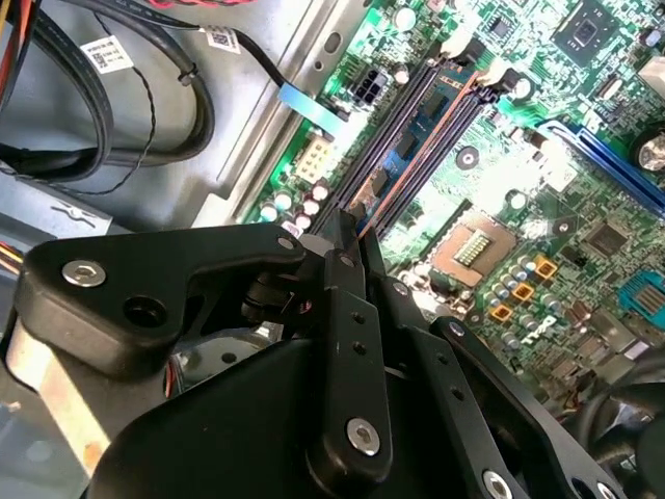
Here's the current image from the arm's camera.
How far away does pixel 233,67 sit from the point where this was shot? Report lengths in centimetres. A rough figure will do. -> approx. 19 centimetres
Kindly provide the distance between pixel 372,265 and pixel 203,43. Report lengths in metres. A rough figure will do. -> approx. 0.13 metres
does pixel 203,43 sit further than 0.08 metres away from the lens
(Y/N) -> Y
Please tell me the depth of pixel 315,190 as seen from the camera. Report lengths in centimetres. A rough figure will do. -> approx. 20 centimetres
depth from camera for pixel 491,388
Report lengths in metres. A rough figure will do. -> approx. 0.10 metres
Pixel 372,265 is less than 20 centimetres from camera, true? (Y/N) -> Y
